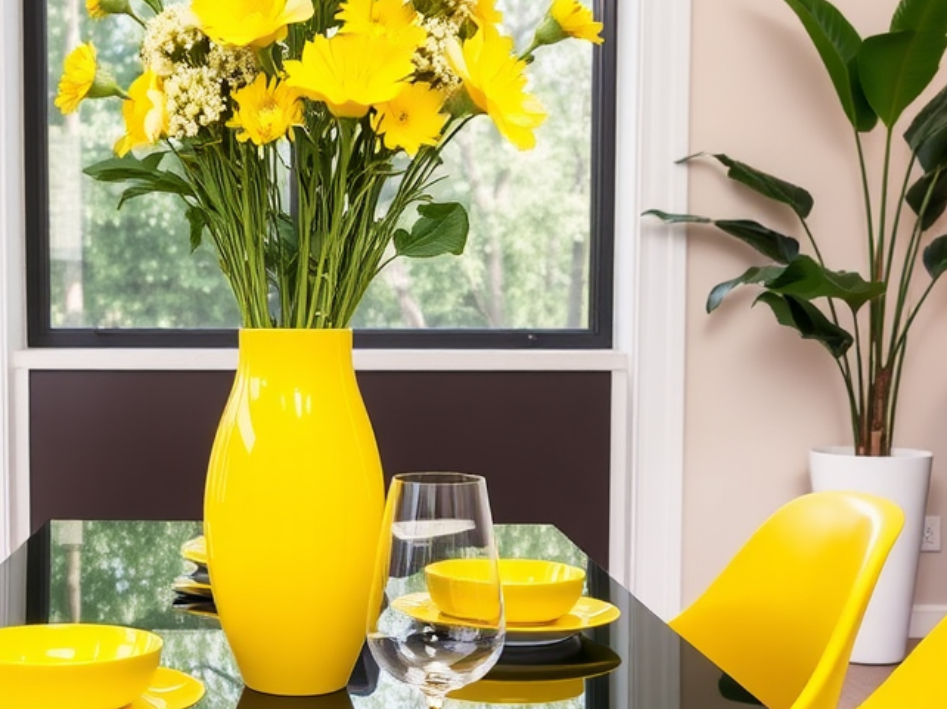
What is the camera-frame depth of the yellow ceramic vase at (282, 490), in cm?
118.6
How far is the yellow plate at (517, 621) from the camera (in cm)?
146.3
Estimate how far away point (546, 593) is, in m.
1.465
